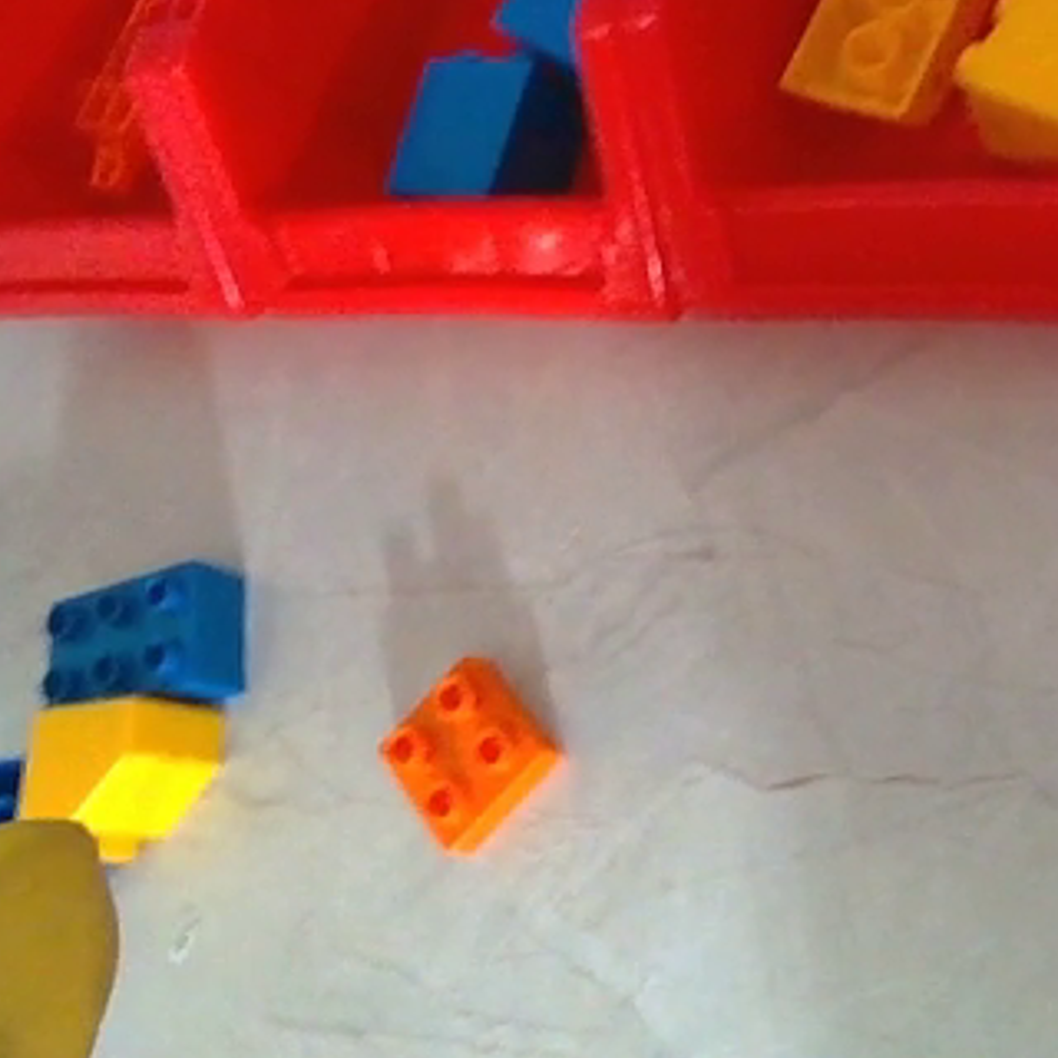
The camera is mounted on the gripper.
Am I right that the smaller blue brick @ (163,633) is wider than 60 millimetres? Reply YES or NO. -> NO.
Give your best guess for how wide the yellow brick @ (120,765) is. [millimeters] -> About 40 millimetres.
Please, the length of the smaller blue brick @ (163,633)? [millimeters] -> About 48 millimetres.
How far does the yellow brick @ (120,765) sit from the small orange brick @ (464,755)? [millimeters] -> About 82 millimetres.
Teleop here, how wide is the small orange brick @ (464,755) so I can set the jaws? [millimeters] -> About 32 millimetres.
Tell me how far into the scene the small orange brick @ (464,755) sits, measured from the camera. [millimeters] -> About 288 millimetres.
